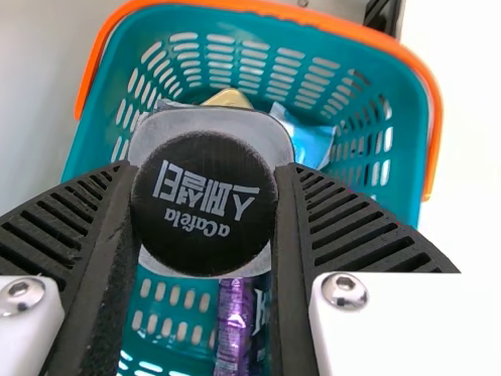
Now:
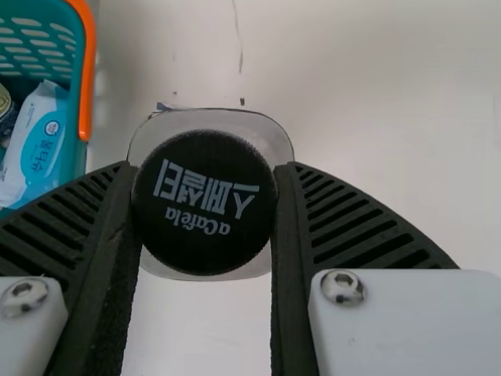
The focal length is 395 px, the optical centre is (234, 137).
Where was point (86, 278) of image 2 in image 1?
on the gripper
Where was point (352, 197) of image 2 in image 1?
on the gripper
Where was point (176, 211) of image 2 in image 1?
moved
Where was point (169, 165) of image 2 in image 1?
moved
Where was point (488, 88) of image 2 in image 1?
out of view
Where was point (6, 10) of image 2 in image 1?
[322, 52]
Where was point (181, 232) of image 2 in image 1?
moved
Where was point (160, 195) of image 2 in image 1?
moved
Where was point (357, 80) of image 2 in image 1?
out of view
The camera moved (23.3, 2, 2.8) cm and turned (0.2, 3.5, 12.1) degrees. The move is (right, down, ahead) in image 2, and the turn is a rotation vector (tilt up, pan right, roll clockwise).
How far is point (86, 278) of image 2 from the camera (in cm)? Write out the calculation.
In image 1: it moves with the camera, so can't triangulate
Depth ≈ 7.8 cm
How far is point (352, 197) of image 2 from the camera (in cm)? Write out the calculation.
In image 1: it moves with the camera, so can't triangulate
Depth ≈ 10.5 cm
